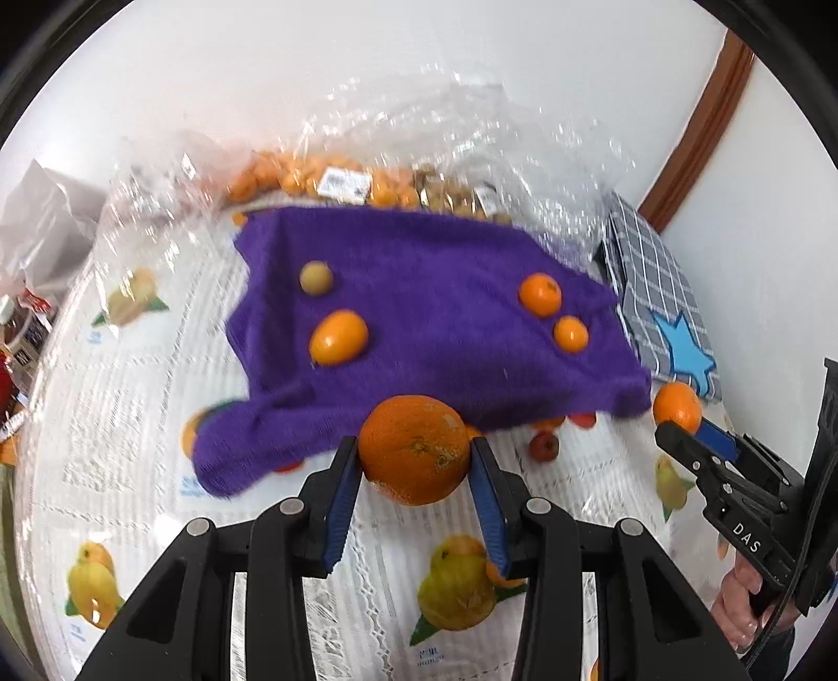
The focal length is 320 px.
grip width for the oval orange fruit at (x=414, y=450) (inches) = 1.5
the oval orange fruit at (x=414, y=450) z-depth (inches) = 3.9
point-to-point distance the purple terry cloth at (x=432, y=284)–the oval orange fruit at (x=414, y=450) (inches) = 8.5
